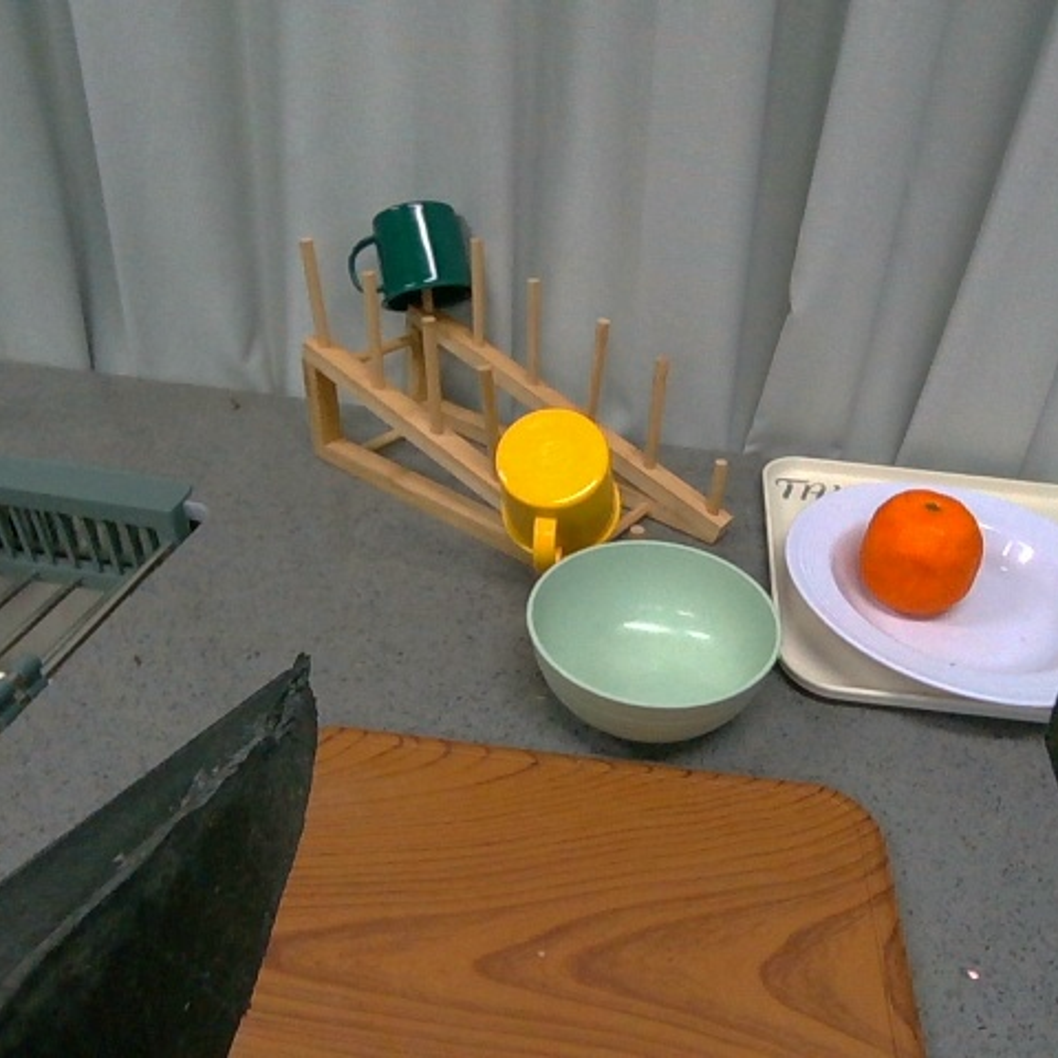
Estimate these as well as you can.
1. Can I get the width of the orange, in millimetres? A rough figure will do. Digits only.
71
